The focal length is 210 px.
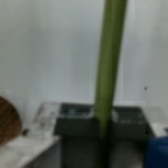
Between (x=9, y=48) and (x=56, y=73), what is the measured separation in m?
0.06

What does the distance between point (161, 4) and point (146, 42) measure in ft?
0.13

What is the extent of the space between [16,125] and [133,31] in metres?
0.18

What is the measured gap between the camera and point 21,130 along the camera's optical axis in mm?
285

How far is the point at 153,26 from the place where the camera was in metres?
0.23

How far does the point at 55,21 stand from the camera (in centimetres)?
23.7

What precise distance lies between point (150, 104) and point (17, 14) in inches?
7.34

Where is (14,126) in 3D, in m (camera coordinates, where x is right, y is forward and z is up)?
(-0.093, 0.263, -0.044)

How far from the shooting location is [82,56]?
249 mm

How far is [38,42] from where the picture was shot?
0.810 ft

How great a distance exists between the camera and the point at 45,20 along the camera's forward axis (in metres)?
0.24

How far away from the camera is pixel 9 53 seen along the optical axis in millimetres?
254

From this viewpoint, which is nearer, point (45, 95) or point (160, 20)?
point (160, 20)

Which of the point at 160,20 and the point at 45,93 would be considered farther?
the point at 45,93

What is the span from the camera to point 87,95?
0.871 feet

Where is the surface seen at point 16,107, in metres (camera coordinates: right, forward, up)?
(-0.097, 0.278, -0.021)
